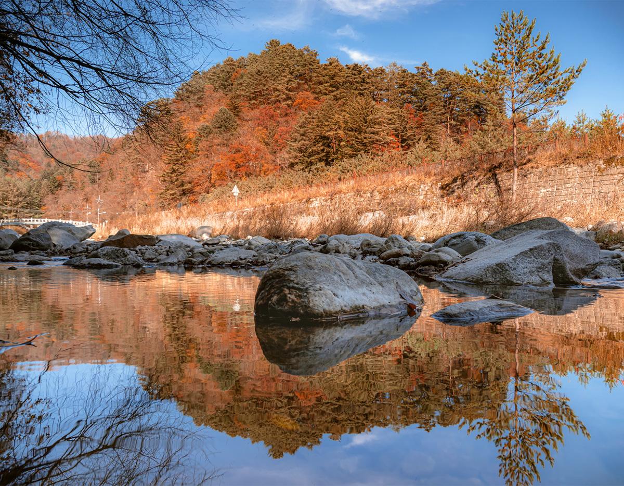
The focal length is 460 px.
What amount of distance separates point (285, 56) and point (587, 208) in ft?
128

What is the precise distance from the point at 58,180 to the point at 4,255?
216 feet

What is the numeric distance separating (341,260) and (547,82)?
17235mm

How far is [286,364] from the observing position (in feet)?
6.77

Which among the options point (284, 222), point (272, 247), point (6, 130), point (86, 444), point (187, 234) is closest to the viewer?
point (86, 444)

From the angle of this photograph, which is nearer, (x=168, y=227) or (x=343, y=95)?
(x=168, y=227)

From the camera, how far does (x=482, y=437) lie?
1306mm

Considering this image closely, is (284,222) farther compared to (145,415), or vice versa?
(284,222)

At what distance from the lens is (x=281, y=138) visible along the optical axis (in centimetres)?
3741

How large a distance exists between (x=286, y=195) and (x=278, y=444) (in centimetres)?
2443

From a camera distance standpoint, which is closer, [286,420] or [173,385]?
[286,420]

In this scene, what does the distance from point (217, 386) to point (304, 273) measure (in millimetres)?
1454

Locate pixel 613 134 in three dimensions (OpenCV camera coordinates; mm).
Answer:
(10198, -3661, 15523)

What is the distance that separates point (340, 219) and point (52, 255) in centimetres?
764

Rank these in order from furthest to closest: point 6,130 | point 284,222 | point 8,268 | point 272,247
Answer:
point 284,222 > point 272,247 > point 8,268 > point 6,130

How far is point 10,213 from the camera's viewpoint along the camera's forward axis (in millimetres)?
61156

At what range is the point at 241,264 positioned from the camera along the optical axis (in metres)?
8.73

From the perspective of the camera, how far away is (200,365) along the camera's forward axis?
2027 millimetres

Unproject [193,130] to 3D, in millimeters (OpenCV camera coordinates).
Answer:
(-11115, -10507, 42906)

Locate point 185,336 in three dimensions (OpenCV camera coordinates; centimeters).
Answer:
(-73, 54, 265)

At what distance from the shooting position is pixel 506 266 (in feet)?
16.7

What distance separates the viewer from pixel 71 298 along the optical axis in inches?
165

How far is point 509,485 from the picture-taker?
3.52 feet
